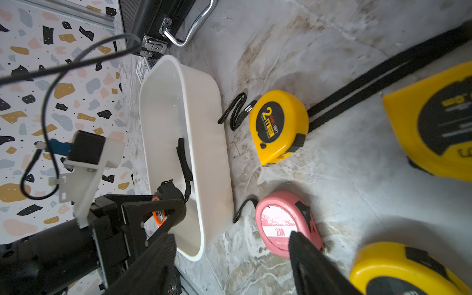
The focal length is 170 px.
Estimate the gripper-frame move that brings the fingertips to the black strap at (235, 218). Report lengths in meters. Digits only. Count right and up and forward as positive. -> [0.002, -0.100, 0.103]
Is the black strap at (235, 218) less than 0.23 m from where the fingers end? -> Yes.
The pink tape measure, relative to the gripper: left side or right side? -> right
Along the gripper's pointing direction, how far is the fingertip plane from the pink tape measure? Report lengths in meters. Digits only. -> 0.052
